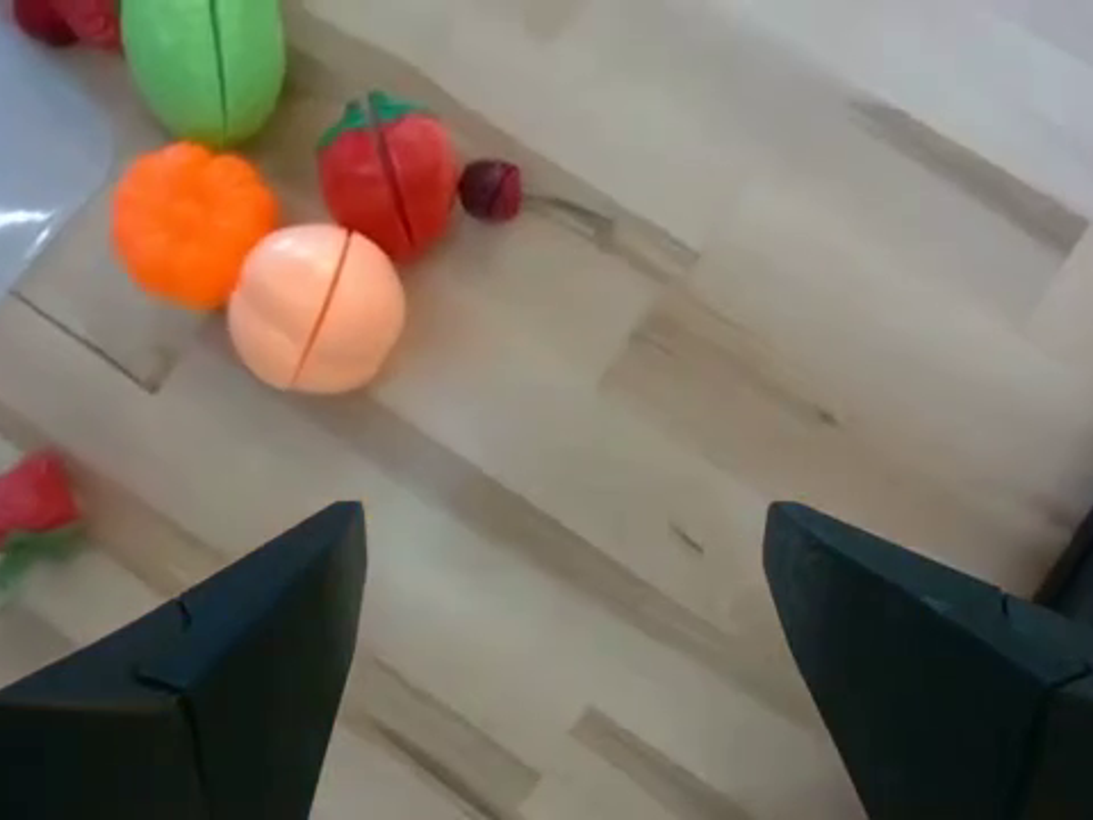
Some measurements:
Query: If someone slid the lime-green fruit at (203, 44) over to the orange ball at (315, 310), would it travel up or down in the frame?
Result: Down
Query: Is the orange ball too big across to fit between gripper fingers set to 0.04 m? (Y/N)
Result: Y
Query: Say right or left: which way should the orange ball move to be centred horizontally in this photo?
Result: Right
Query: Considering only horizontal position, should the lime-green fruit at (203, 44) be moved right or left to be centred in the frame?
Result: Right
